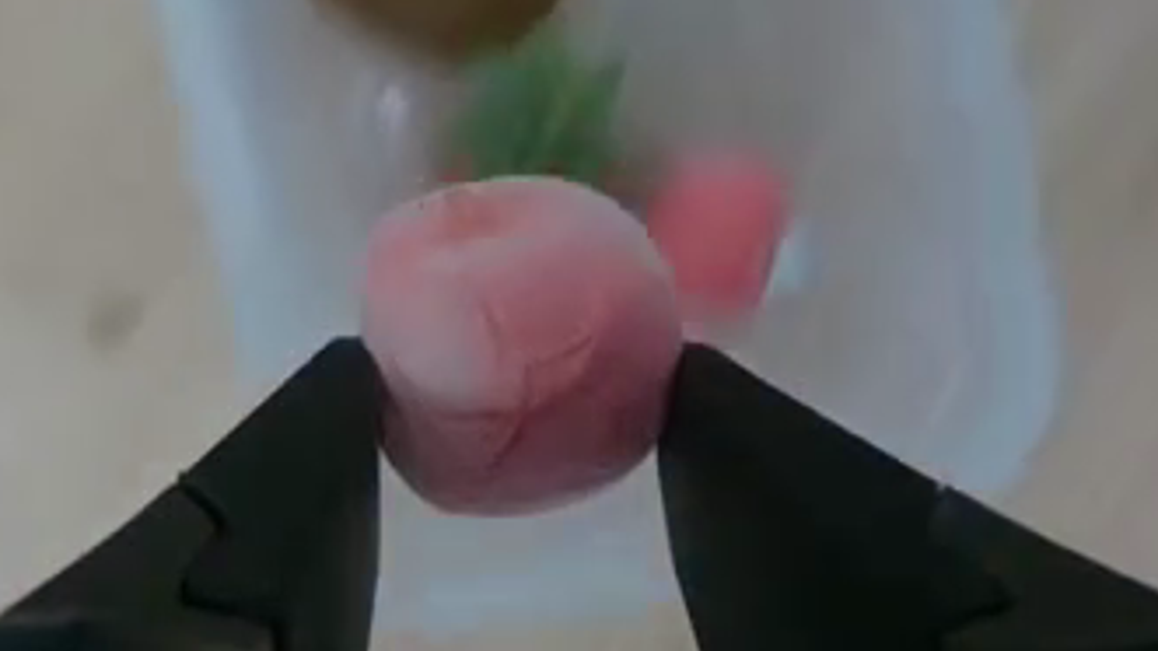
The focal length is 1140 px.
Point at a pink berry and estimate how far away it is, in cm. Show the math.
Position in the image: (519, 313)
Opposite edges: (493, 182), (555, 501)
Size in the image = √((555 − 493)² + (501 − 182)²) = 325 px
True size ≈ 2.9 cm
Depth = focal length × true size ÷ size in the image = 1140 × 2.9 ÷ 325 = 10.2 cm
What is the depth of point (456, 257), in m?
0.101
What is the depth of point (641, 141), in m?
0.222
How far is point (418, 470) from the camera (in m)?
0.101
